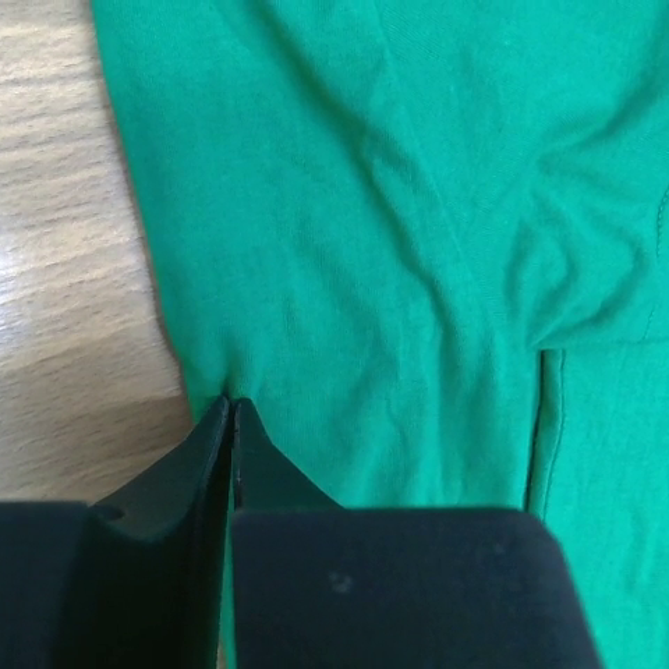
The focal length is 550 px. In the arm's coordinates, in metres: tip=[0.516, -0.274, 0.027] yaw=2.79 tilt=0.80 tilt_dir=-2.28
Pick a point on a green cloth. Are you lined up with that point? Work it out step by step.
Green cloth: at (420, 208)
Spot straight below the gripper: (229, 408)
Error right in the picture ≈ 0.055 m
Error up in the picture ≈ 0.054 m
Picture right, in the arm's axes = (cos(yaw), sin(yaw)) = (cos(2.79), sin(2.79)) = (-0.939, 0.344)
Picture up, in the arm's axes = (-sin(yaw), cos(yaw)) = (-0.344, -0.939)
Move = error right × picture right + error up × picture up = 0.055 × (-0.939, 0.344) + 0.054 × (-0.344, -0.939) = (-0.070, -0.032) m
Goal = tip + move = (0.516, -0.274) + (-0.070, -0.032) = (0.446, -0.306) m
Distance to move = √((-0.070)² + (-0.032)²) = 0.077 m
Lined up (within 0.02 m)? 0.077 ≥ 0.02, so no
